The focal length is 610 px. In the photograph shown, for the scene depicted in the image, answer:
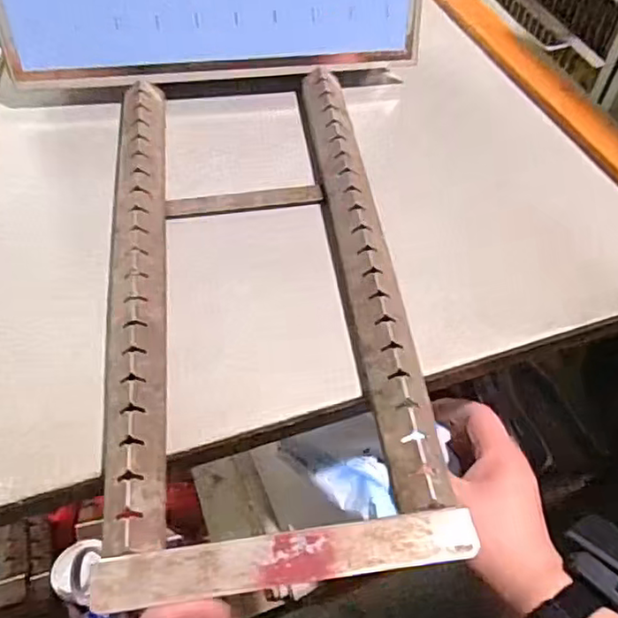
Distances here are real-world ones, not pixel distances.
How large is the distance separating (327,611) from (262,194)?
0.809m

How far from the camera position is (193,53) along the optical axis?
0.496 metres

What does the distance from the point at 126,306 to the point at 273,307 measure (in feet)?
0.495

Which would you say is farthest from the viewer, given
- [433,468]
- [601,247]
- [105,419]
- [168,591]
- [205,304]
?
[205,304]

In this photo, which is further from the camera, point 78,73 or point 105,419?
point 78,73

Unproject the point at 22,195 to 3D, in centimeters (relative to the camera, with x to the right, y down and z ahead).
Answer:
(-20.9, -8.3, 45.1)

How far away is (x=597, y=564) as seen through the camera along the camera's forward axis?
0.355 m

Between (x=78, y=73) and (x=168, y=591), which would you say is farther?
(x=78, y=73)

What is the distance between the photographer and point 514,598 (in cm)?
36.1

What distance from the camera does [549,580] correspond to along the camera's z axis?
36.2 cm

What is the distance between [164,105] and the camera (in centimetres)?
50.1

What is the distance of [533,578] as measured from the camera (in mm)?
364

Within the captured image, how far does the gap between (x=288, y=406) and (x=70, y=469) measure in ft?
0.656

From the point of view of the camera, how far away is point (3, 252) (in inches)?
16.51

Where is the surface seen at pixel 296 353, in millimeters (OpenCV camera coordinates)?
(-10, 36, 498)

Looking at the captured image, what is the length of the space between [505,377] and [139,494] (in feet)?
1.367

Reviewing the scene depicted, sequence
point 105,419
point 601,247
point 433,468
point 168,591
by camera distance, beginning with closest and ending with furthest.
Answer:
point 168,591 < point 433,468 < point 105,419 < point 601,247

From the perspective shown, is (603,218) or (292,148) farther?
(292,148)

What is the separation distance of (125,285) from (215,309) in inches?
4.60

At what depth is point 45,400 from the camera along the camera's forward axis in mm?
355

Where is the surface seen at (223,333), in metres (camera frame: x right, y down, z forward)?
(-0.069, 0.020, 0.494)

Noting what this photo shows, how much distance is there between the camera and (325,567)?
28.0 cm

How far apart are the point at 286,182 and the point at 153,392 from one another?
0.214 meters
